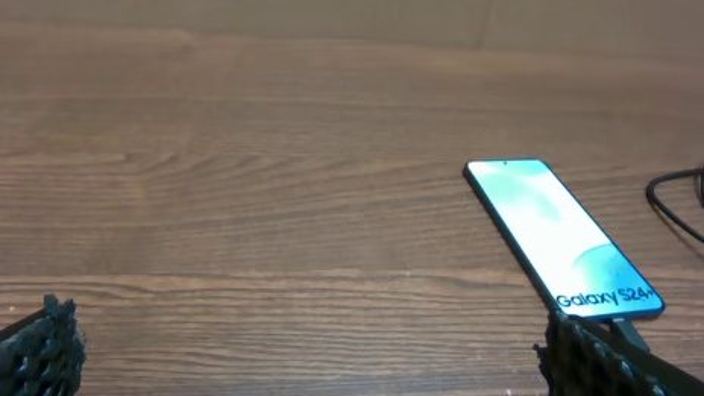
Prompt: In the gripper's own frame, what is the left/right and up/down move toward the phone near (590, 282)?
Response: Aligning the claw with the phone near (590, 282) in gripper coordinates takes 0.178 metres right and 0.139 metres down.

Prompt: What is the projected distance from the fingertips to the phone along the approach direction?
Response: The approach depth from the fingertips to the phone is about 0.180 metres.

